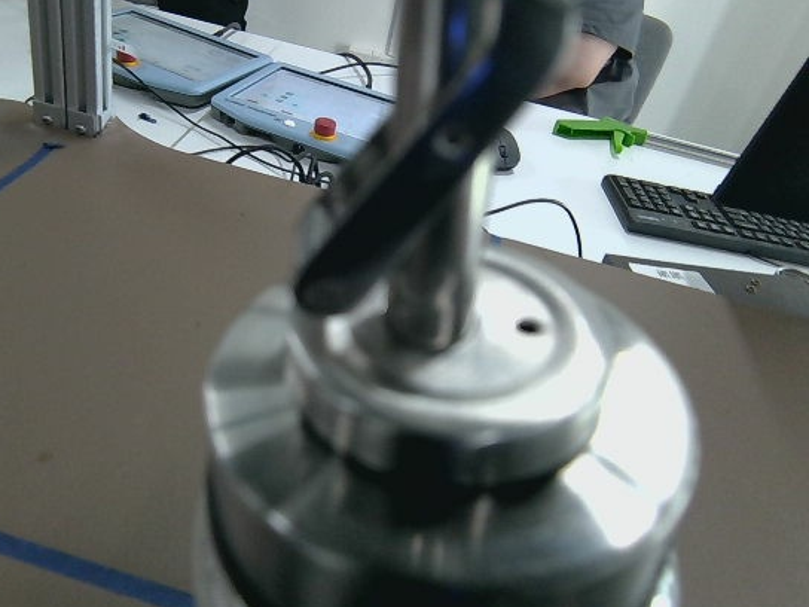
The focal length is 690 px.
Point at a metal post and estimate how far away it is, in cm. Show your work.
Position in the image: (66, 17)
Opposite edges: (30, 25), (111, 24)
Apparent size = √((111 − 30)² + (25 − 24)²) = 81 px
True size ≈ 6.6 cm
Distance = focal length × true size / apparent size = 690 × 6.6 / 81 = 56.2 cm
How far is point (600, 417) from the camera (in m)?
0.13
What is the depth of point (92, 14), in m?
0.57
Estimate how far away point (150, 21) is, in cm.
114.8
